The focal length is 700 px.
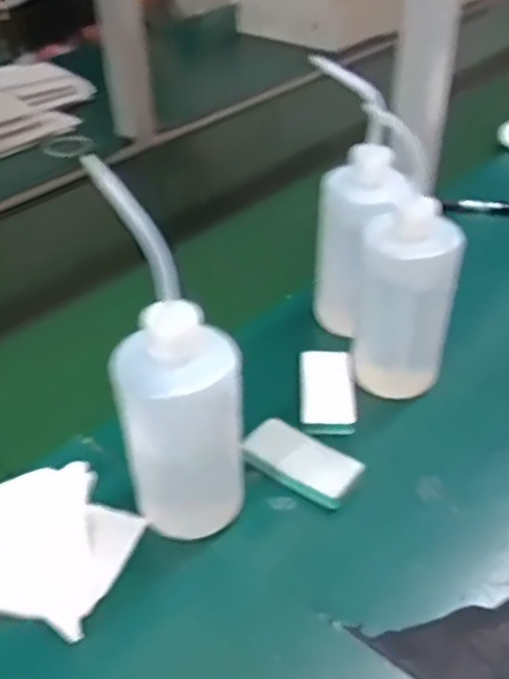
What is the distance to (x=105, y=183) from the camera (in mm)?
383

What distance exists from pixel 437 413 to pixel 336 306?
13.6 cm

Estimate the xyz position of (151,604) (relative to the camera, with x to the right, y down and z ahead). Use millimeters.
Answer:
(-69, 177, 451)

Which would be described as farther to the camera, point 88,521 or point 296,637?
point 88,521

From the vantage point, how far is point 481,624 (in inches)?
16.74

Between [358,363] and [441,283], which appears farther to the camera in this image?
[358,363]

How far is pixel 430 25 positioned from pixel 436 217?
0.234 metres

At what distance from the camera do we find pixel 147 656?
426 mm

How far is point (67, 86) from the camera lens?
1207 mm

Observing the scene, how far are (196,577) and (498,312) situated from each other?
440 mm

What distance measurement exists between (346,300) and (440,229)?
0.113 metres

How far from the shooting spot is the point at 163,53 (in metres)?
1.697

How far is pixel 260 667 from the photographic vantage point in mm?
422

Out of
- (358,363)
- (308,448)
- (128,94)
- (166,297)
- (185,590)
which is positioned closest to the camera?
(166,297)

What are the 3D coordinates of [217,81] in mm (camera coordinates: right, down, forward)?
(-82, -577, 1683)

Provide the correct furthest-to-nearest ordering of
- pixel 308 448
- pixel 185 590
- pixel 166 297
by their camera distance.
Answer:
pixel 308 448
pixel 185 590
pixel 166 297

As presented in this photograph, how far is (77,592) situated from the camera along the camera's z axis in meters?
0.450

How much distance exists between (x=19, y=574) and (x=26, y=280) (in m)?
0.698

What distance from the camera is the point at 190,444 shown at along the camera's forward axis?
1.486 feet

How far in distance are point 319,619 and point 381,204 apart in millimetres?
306

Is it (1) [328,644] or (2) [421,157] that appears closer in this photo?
(1) [328,644]

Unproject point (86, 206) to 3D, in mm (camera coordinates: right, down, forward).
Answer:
(-243, -188, 1061)

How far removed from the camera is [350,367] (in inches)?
24.14
